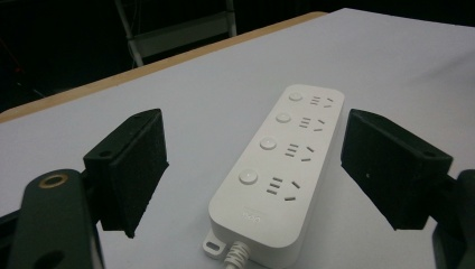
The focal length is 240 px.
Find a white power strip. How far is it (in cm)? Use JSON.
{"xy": [261, 204], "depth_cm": 17.9}
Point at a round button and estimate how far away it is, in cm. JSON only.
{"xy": [248, 176], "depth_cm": 19.8}
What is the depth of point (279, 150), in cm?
21.9
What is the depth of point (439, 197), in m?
0.07
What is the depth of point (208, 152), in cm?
26.6
